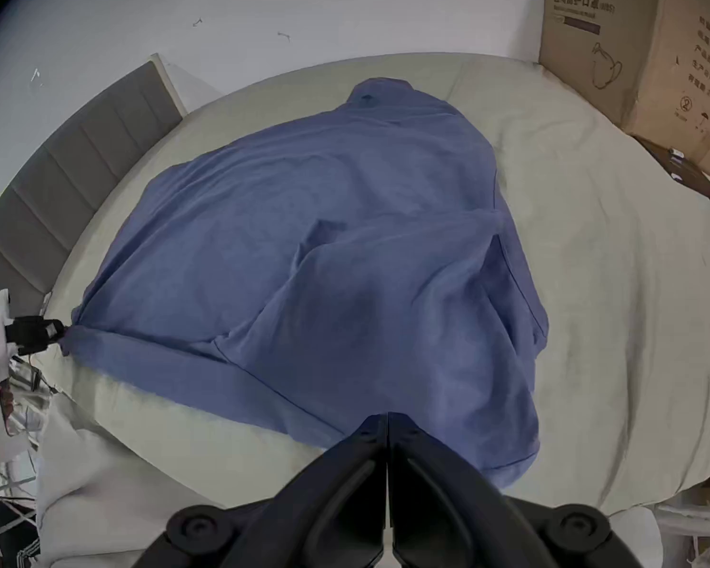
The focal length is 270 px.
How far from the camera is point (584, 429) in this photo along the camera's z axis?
116 millimetres

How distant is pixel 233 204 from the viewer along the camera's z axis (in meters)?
0.325

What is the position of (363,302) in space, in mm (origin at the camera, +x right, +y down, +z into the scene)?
(5, 12, 173)

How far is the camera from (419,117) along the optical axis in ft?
1.135

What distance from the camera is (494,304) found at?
16.4 centimetres

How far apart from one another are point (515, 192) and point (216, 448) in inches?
14.18

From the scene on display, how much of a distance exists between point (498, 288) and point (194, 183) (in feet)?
1.574

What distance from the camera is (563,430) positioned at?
12.1 cm

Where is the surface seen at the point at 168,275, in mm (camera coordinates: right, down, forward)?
(-229, -14, 285)

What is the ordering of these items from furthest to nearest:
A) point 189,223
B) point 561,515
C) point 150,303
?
point 189,223
point 150,303
point 561,515

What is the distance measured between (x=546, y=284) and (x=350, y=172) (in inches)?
9.44

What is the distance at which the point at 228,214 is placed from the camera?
0.315 metres

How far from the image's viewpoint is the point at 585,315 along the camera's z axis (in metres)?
0.156

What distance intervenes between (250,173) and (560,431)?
453 mm

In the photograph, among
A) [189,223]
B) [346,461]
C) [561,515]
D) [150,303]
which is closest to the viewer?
[561,515]

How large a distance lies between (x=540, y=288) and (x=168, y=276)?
0.388 metres

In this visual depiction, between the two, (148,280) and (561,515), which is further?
(148,280)

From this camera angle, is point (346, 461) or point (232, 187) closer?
point (346, 461)

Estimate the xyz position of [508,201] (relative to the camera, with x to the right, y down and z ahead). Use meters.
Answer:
(0.150, -0.085, 0.232)

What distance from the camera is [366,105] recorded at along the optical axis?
389 mm

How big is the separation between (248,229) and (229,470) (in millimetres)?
237

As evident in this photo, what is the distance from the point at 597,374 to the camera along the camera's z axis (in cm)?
13.1

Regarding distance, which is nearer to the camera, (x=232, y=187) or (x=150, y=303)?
(x=150, y=303)
